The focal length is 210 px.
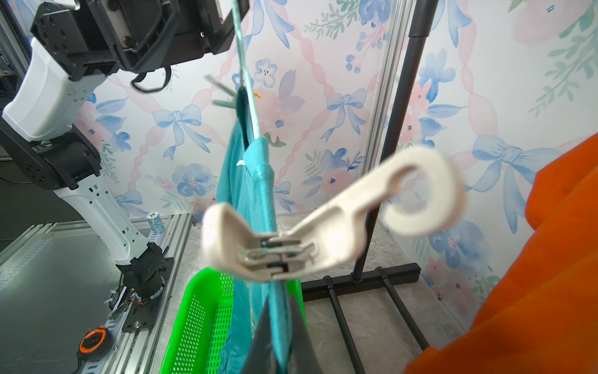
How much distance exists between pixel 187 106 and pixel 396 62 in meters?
0.665

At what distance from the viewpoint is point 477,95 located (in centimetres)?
44.8

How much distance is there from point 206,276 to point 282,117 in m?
0.502

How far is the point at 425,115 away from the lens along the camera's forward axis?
1.908 feet

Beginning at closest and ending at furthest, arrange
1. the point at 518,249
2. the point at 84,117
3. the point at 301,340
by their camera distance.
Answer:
the point at 301,340 → the point at 518,249 → the point at 84,117

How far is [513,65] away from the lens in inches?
15.18

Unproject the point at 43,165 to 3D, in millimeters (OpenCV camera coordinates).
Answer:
(-397, -34, 341)

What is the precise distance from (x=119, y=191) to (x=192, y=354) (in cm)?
60.8

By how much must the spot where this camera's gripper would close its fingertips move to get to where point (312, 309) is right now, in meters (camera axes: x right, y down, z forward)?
(0.067, 0.243, 0.444)

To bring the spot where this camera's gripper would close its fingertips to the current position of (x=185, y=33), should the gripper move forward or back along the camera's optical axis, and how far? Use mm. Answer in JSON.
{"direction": "forward", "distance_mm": 95}

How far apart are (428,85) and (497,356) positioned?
0.565 m

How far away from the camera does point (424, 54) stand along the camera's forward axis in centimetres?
56.5

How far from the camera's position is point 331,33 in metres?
0.611

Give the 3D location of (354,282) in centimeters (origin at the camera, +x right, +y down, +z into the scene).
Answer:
(18.6, 24.0, 56.4)

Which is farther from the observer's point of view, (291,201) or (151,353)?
(291,201)

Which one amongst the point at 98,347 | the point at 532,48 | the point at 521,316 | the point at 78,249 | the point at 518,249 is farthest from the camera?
the point at 78,249

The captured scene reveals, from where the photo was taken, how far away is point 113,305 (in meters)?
0.520

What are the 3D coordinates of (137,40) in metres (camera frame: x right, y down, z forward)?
(-0.117, -0.108, 0.165)

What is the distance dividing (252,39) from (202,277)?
602 millimetres

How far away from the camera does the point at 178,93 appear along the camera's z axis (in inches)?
24.36

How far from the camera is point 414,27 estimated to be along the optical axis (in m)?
0.295

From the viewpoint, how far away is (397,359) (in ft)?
1.490

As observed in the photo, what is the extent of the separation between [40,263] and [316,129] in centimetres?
97.1

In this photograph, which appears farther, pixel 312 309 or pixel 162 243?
pixel 162 243

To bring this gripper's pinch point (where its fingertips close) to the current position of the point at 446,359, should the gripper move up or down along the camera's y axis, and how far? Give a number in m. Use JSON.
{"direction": "down", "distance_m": 0.185}

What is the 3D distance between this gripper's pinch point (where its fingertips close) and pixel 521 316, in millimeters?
279

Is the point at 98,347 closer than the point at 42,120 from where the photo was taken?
No
